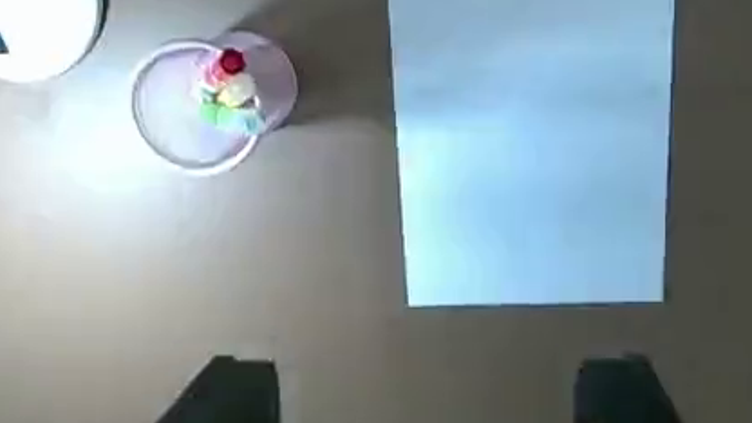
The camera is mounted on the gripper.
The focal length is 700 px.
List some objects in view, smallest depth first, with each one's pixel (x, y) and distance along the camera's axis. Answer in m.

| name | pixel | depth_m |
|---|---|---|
| small colorful candy | [239, 89] | 0.421 |
| clear plastic cup | [165, 112] | 0.469 |

